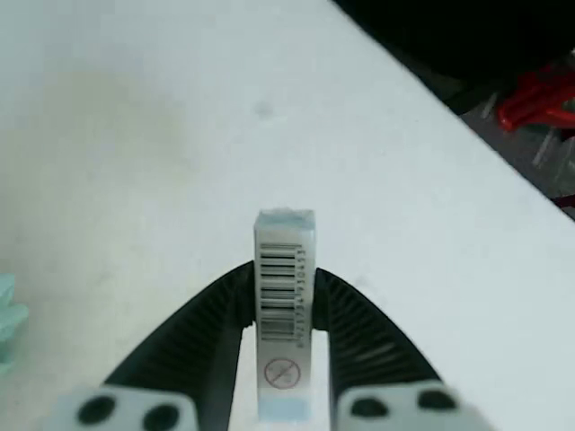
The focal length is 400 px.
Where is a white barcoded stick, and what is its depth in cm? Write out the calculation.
Position in the image: (284, 238)
Opposite edges: (256, 315), (312, 315)
Apparent size = 312 - 256 = 56 px
True size ~ 1.7 cm
Depth = focal length * true size / apparent size = 400 * 1.7 / 56 = 12.1 cm
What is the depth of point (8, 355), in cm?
21.7
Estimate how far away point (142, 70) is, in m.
0.262
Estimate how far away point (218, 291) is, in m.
0.120
